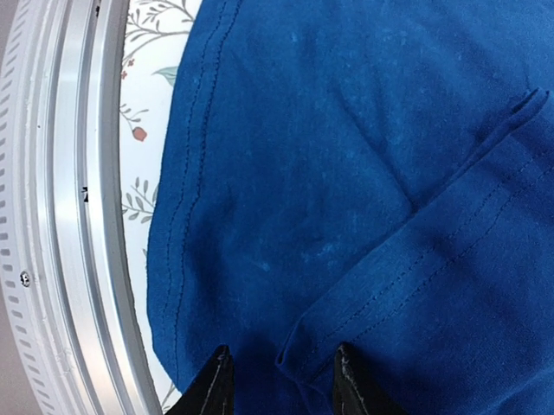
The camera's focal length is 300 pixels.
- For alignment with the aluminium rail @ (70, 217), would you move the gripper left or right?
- My answer: left.
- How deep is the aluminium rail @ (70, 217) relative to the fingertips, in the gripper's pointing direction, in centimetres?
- Roughly 5.0 centimetres ahead of the tips.
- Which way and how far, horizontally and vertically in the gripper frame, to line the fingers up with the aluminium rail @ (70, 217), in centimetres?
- Move 10.9 centimetres left and 2.8 centimetres up.
